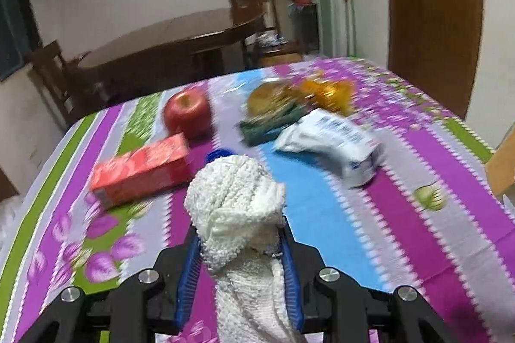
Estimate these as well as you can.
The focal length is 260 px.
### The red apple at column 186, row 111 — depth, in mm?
362 millimeters

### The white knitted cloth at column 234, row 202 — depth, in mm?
95 millimeters

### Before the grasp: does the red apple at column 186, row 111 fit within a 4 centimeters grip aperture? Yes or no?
no

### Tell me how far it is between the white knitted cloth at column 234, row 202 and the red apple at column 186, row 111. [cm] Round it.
29 centimeters

